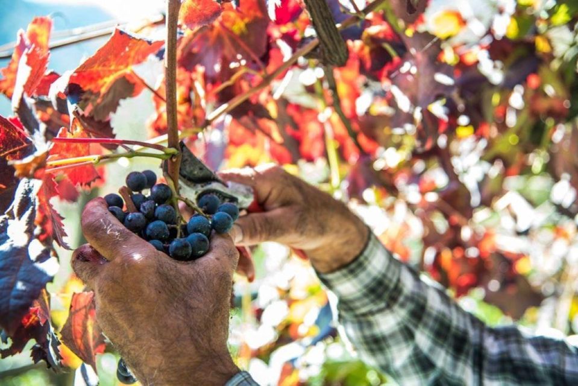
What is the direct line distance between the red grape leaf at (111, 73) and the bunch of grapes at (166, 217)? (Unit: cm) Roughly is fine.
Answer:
15
